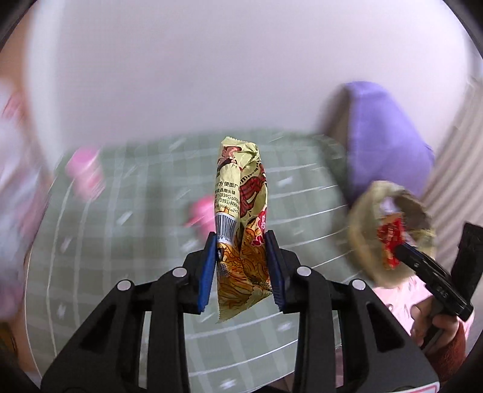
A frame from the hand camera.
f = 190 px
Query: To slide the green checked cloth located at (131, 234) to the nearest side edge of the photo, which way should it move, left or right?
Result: left
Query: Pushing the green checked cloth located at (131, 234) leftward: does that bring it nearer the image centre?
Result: no
